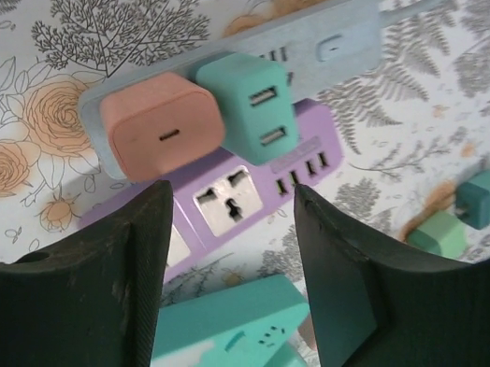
Q1. With two side-by-side cameras at this spot, which would have the bigger pixel offset between views: the purple socket strip or the teal plug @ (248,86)?
(A) the teal plug (B) the purple socket strip
A1. A

Q2. Reading the image from its top edge downward, does the purple socket strip come after the teal plug?
(A) yes (B) no
A2. A

